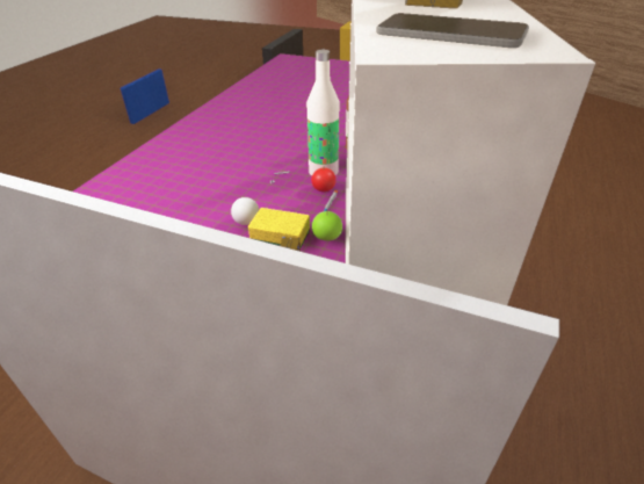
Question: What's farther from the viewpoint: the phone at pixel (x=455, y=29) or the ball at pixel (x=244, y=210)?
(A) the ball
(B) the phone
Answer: A

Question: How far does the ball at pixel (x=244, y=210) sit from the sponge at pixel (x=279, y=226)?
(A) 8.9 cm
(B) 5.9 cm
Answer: A

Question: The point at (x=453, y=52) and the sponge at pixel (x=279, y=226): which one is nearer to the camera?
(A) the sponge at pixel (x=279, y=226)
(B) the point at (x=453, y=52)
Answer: B

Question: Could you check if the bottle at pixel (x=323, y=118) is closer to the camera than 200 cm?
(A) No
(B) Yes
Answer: B

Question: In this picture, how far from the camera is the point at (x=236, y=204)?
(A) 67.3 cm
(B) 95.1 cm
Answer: B

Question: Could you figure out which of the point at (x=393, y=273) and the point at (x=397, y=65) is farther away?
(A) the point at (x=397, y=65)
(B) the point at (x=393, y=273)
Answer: B

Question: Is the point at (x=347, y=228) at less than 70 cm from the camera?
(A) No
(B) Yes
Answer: A

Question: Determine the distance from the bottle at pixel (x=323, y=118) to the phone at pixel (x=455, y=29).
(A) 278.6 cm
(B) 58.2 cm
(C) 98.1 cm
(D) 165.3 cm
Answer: B

